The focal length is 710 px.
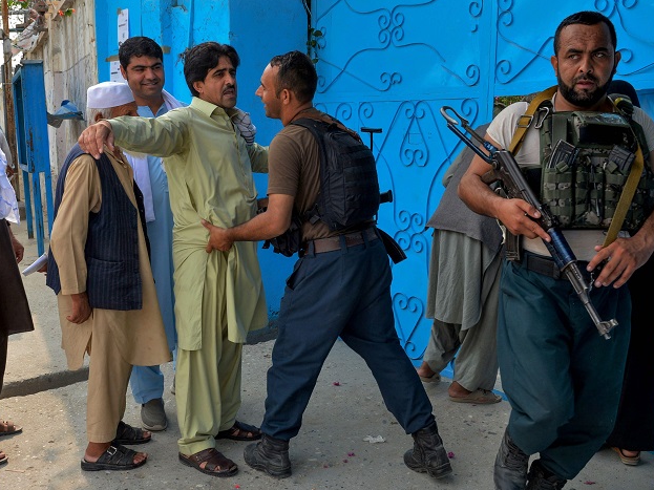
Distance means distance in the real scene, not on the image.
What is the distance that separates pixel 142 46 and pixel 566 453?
2.67m

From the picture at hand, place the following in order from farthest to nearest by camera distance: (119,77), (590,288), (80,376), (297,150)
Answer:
1. (119,77)
2. (80,376)
3. (297,150)
4. (590,288)

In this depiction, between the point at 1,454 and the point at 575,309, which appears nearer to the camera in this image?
the point at 575,309

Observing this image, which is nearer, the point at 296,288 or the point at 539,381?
the point at 539,381

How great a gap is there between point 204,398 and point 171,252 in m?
0.89

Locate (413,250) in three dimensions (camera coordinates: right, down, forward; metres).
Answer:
(0.53, 0.03, 4.47)

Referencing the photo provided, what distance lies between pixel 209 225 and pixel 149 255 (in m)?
0.51

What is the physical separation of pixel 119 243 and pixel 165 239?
59cm

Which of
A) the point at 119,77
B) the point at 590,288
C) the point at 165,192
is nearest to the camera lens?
the point at 590,288

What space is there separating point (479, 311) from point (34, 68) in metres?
6.49

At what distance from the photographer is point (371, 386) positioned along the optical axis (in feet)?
14.1

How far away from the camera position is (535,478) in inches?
107

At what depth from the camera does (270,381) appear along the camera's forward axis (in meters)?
3.16

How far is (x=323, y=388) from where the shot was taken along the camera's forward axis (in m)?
4.24

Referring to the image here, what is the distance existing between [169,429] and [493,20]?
2784 millimetres

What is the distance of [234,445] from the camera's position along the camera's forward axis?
3.52 metres

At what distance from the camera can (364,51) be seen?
15.2ft

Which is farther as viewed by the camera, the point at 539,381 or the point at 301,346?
the point at 301,346

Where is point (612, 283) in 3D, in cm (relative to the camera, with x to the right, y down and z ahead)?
(94, 13, 238)

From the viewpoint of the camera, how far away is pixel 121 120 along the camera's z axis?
2.81 metres

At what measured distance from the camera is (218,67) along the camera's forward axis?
3162 millimetres

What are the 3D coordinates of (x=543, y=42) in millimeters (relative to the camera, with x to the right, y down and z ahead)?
(1092, -1025, 3640)

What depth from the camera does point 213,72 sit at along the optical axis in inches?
125
